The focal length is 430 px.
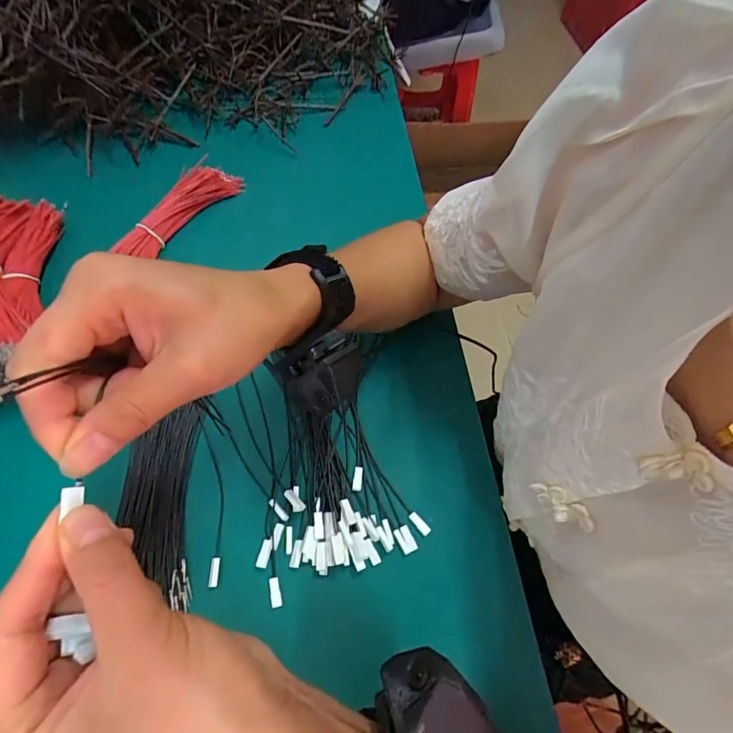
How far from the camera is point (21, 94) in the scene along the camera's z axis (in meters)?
0.47

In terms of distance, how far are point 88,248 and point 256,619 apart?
0.57 metres

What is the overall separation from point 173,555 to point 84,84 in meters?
0.51

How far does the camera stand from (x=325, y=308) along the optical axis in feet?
0.82

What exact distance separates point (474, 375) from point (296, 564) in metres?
0.43

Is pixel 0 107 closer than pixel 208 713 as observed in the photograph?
No

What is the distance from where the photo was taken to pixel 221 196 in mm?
507

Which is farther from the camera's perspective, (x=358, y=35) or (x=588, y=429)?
(x=358, y=35)

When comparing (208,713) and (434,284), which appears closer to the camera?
(208,713)

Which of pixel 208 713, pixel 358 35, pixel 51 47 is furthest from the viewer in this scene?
pixel 358 35

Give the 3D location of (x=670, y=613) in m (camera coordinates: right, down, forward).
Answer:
(0.152, 0.123, 0.213)

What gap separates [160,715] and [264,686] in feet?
0.12

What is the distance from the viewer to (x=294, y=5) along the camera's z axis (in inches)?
23.09

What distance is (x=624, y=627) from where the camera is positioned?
0.23 metres

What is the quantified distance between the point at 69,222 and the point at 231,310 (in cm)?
56.6

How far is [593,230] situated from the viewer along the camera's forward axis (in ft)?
0.75

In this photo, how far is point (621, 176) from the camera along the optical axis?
0.21 m

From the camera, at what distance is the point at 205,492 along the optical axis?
338 millimetres

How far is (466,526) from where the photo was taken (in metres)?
0.35

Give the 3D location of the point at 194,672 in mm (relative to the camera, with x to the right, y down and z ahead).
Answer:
(-59, 104, 145)

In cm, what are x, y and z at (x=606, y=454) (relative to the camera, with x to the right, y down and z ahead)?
(12.9, 4.7, 22.9)

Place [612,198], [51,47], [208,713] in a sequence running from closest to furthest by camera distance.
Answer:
1. [208,713]
2. [612,198]
3. [51,47]

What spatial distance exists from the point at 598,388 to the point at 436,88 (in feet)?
6.78
